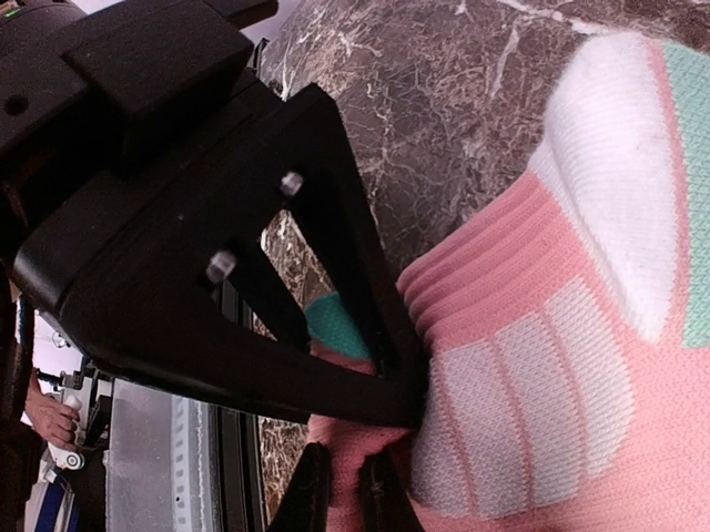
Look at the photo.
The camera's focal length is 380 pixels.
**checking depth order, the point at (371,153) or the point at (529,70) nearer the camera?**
point at (529,70)

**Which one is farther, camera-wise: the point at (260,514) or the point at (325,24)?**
point at (325,24)

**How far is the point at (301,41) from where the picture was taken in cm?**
29.6

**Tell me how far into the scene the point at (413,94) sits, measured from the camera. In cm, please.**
14.6

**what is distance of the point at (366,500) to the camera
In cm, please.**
7.8

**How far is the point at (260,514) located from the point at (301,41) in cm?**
34.7

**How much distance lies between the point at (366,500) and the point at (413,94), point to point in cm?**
14.5

